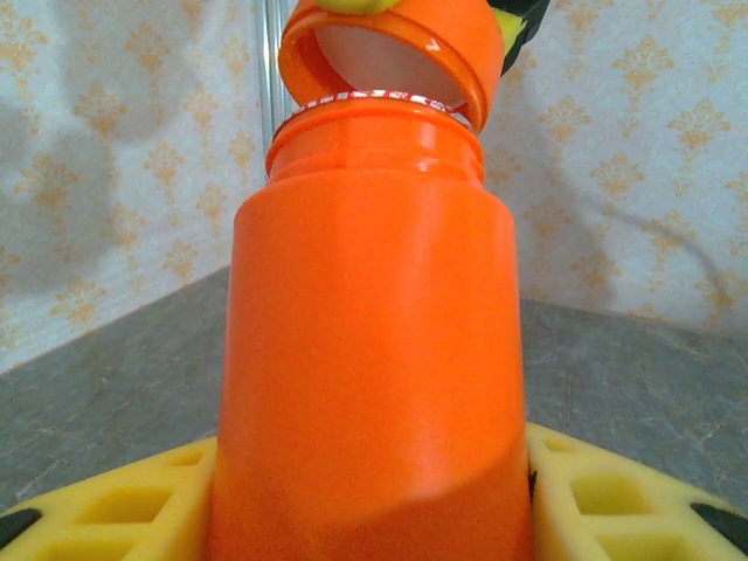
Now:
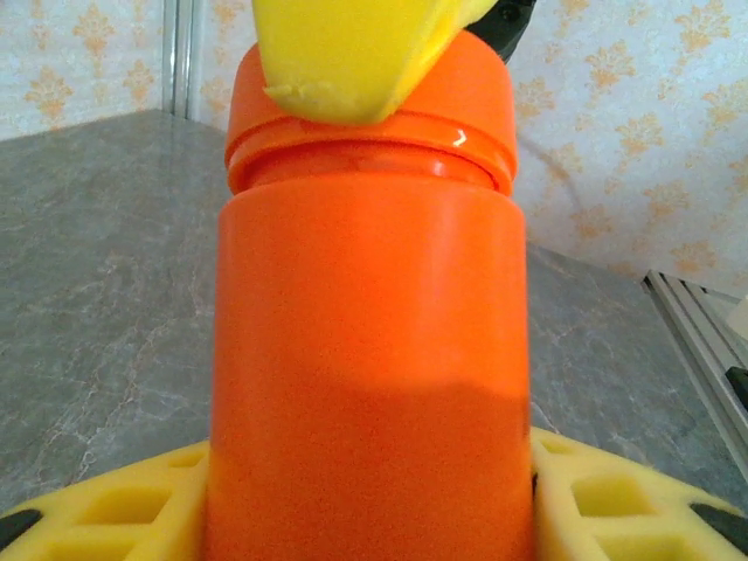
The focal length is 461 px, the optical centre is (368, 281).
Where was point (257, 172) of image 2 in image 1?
moved
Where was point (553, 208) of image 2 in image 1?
[671, 280]
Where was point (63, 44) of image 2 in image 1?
[190, 218]
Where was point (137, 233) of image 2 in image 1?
hidden
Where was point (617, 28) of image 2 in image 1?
[697, 89]
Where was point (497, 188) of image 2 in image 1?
moved
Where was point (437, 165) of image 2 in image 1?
moved
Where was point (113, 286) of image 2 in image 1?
hidden
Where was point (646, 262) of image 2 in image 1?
out of view
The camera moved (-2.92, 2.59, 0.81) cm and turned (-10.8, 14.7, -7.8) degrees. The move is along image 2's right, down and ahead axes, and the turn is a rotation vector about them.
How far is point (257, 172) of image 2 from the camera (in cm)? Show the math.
Match in image 1: it moved, so can't triangulate
Depth by eye ≈ 7.0 cm
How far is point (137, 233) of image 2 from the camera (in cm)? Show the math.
Match in image 1: hidden, so can't triangulate
Depth by eye ≈ 38.3 cm
